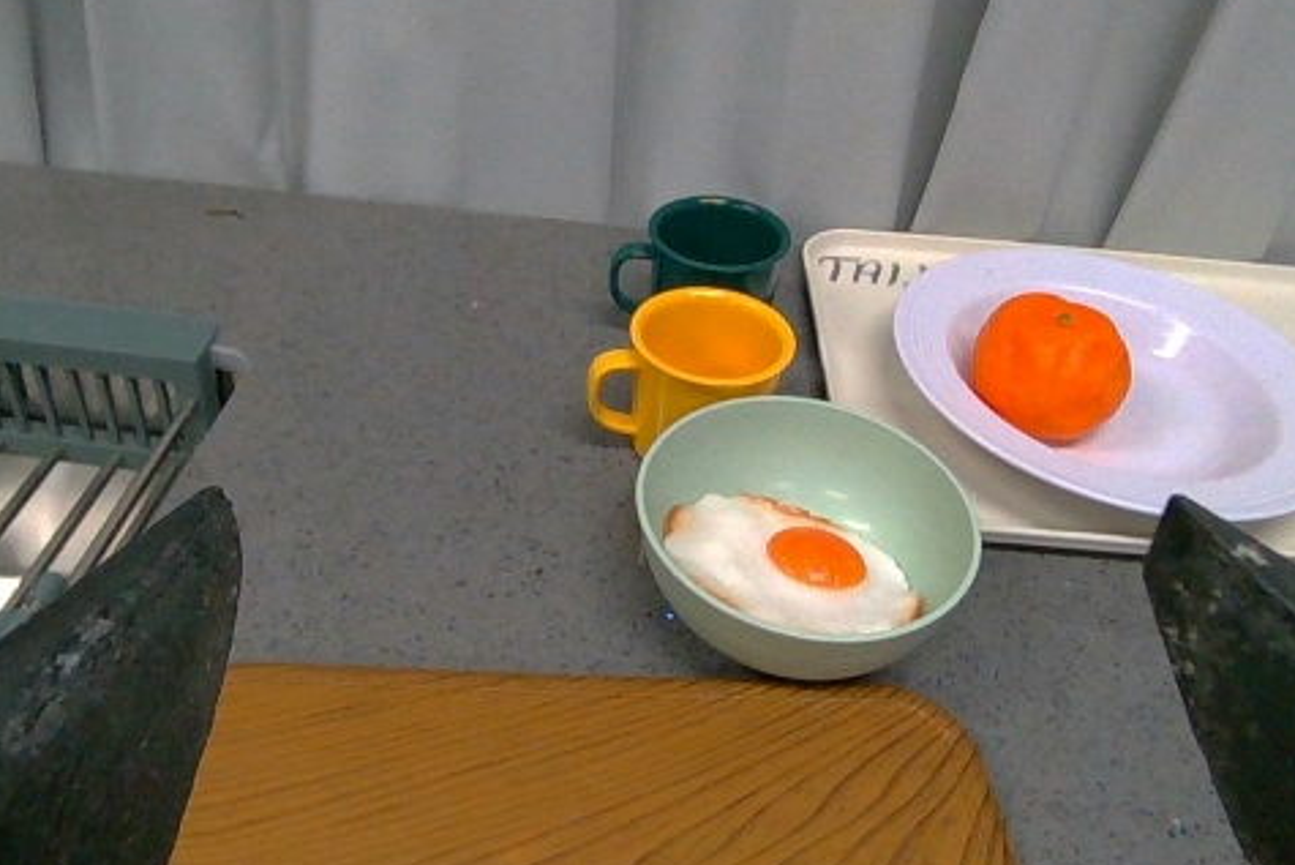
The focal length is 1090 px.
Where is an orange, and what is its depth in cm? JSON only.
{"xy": [1053, 367], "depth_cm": 52.3}
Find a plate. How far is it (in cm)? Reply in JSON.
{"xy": [1214, 440], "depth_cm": 56.5}
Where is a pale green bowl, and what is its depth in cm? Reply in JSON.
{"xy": [811, 653], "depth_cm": 38.5}
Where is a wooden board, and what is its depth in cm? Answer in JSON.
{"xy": [590, 830], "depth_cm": 35.3}
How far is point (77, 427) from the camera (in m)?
0.620
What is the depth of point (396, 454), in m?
0.525
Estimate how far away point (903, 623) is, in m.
0.418
